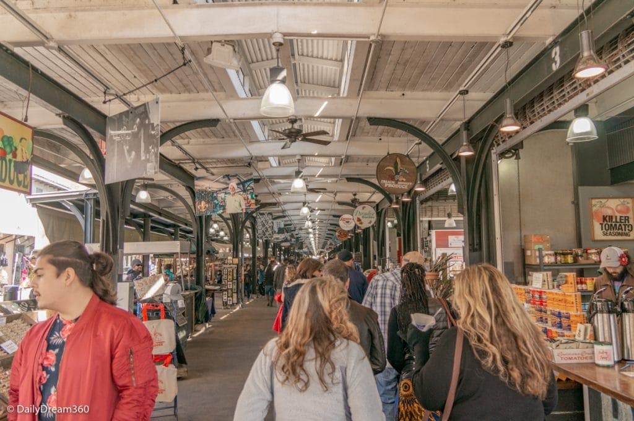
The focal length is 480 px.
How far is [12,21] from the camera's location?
5.35m

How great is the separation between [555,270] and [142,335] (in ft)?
25.9

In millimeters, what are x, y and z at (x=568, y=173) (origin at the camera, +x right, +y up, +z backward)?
(4608, 674, -8797)

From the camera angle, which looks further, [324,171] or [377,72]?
[324,171]

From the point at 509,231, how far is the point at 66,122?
730 centimetres

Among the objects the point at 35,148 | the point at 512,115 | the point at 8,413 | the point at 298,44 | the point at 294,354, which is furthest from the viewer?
the point at 35,148

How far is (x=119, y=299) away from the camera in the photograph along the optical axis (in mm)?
7020

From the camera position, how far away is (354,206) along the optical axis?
65.3 ft

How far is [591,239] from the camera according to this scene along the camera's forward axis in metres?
8.21

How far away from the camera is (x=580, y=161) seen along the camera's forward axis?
8.80m

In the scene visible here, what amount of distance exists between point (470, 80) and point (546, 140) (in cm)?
295

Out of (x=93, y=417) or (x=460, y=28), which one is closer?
(x=93, y=417)

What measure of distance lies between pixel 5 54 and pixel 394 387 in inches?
215

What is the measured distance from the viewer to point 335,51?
6.95 meters

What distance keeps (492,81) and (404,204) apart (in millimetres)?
7463

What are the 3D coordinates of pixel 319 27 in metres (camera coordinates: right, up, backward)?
(0.02, 2.03, -5.33)

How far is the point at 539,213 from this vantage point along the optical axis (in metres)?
8.61

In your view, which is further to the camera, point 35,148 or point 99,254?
point 35,148

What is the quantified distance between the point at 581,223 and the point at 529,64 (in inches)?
148

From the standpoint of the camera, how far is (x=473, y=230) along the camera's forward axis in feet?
26.8

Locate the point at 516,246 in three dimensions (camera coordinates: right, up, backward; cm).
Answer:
(341, -62, -823)

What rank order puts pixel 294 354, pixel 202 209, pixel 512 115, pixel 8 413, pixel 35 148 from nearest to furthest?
1. pixel 294 354
2. pixel 8 413
3. pixel 512 115
4. pixel 35 148
5. pixel 202 209

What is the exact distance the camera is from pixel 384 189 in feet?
29.2
